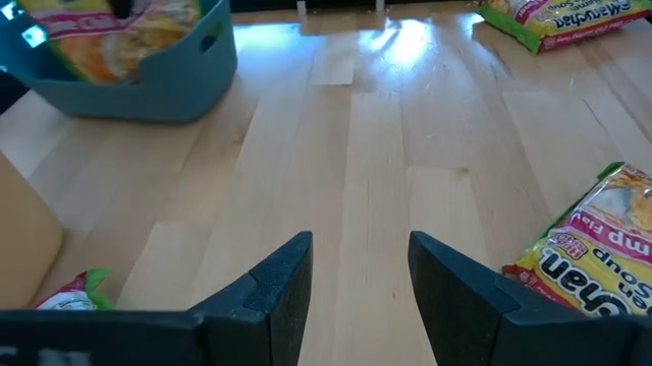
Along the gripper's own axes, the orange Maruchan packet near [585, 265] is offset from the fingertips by 116 mm right, 36 mm down and 41 mm forward.
